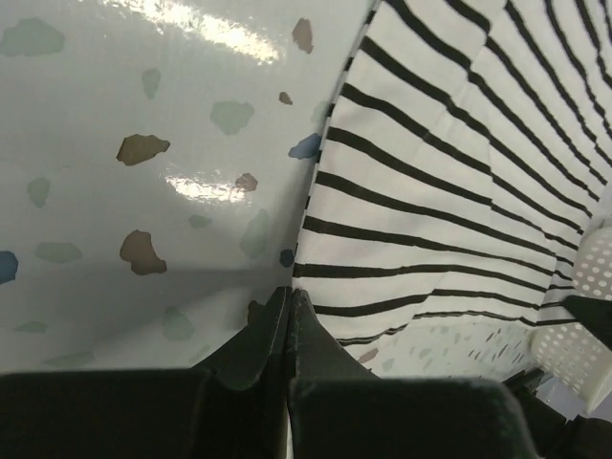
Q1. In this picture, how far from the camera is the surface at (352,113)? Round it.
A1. Maybe 15 centimeters.

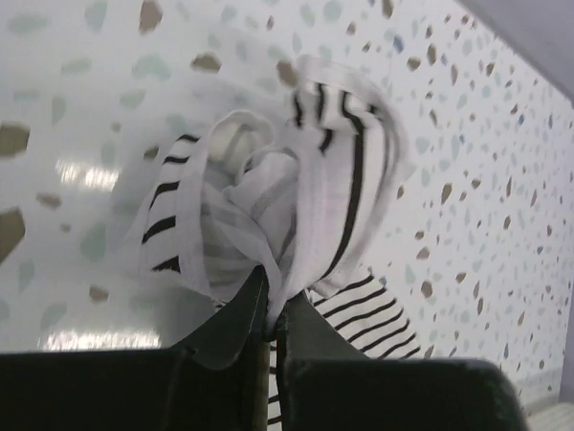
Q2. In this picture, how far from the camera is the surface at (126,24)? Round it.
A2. Maybe 21 centimeters.

